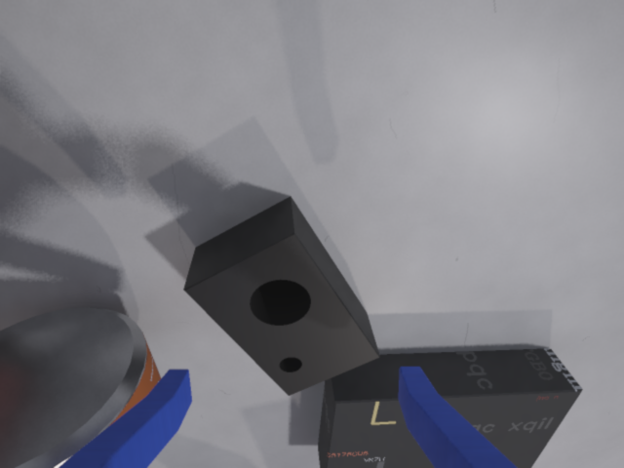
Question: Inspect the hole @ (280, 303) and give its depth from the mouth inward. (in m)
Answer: 0.03 m

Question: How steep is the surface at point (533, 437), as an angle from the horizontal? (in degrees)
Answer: 0°

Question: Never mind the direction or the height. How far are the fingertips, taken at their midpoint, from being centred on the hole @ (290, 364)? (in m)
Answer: 0.02 m

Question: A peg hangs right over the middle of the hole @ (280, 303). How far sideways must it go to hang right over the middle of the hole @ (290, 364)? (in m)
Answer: 0.04 m

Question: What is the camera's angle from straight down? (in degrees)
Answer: 33°

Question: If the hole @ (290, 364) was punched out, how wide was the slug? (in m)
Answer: 0.01 m

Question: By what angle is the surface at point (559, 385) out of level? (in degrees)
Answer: 89°

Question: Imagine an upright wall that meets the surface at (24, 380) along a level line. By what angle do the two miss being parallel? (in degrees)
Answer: 0°

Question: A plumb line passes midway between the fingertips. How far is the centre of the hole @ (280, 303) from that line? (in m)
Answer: 0.02 m

